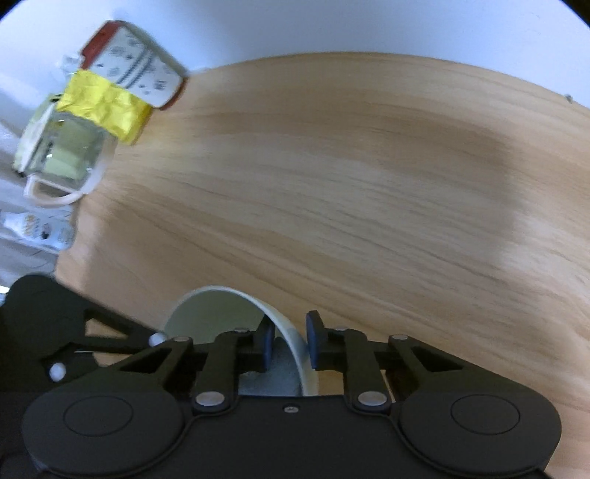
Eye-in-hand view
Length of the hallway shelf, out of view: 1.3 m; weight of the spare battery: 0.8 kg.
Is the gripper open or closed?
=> It's open.
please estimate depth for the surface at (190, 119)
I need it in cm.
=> 32.2
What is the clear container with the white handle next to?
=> It is next to a shiny yellow packet.
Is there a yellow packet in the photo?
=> Yes, there is.
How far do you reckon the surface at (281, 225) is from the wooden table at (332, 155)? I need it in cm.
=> 6.9
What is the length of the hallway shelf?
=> 1.3 m
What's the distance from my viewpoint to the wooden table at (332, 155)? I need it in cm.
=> 20.6
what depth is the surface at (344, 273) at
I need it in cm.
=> 18.2
